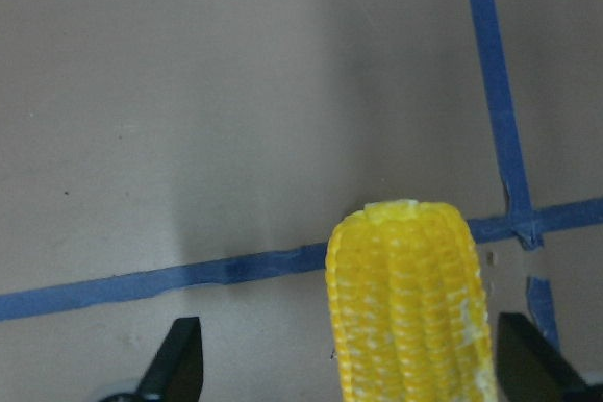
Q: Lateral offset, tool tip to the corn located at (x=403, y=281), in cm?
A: 1.7 centimetres right, roughly.
